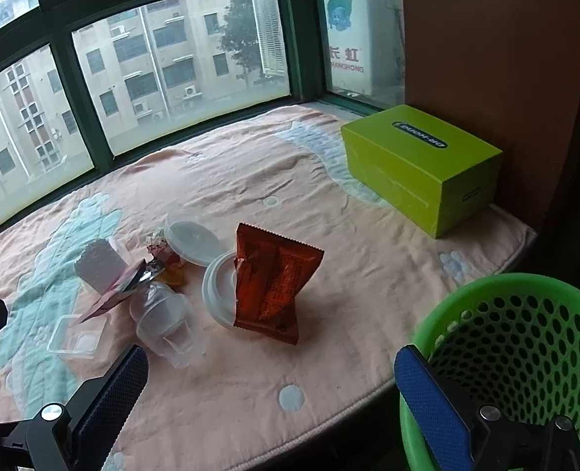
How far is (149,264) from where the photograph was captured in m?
0.337

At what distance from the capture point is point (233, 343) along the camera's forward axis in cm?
28.2

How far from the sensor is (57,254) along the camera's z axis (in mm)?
446

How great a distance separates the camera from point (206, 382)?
9.85 inches

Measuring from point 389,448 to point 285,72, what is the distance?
3.150ft

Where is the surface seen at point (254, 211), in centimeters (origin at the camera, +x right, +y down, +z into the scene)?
(-5.1, -3.6, 45.0)

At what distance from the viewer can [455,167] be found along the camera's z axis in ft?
1.045

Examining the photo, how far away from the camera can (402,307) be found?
0.289m

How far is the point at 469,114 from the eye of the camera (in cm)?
37.9

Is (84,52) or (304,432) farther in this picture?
(84,52)

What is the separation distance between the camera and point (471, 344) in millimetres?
293

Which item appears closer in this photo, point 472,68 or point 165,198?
point 472,68

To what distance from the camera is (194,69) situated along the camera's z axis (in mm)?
705

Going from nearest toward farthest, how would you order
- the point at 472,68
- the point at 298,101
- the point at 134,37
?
the point at 472,68
the point at 134,37
the point at 298,101

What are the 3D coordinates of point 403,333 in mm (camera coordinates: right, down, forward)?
(109, 91, 266)

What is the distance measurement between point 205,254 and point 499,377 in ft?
1.398

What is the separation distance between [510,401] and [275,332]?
0.367 m

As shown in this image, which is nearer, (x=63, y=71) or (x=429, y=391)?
(x=429, y=391)

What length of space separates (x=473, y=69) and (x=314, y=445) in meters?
0.496

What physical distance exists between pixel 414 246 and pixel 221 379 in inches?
10.40

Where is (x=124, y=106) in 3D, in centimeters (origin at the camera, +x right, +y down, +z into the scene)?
(-41.7, -34.2, 65.5)

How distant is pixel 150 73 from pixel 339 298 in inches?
28.14

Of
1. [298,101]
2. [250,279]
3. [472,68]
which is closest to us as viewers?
[250,279]
